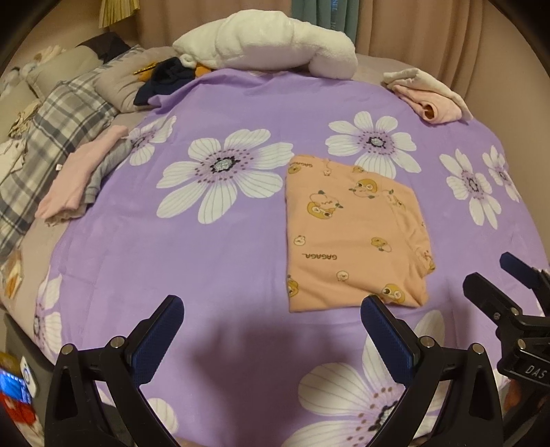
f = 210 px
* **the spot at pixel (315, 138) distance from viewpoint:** 408 mm.
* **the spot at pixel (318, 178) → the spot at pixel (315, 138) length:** 164 mm.
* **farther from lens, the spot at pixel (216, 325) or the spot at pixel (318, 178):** The spot at pixel (318, 178).
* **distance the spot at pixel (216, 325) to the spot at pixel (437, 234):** 353 mm.
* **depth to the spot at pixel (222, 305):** 225 mm.
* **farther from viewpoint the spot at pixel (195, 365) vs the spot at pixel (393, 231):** The spot at pixel (393, 231).
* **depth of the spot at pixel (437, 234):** 274 mm.
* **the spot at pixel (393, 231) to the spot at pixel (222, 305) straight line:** 229 mm.
